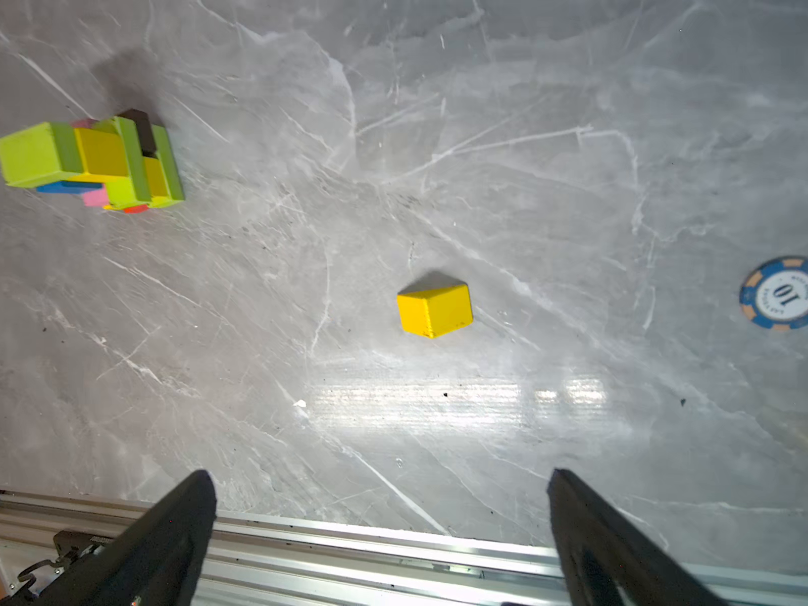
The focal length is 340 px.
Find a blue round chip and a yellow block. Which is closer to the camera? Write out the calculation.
Blue round chip: pixel (780, 289), depth ≈ 19.9 cm
Yellow block: pixel (437, 312), depth ≈ 23.9 cm
Comparison: 19.9 < 23.9
Closer to the camera: blue round chip
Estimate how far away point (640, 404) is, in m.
0.23
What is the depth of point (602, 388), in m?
0.24
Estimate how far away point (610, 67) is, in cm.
20.2
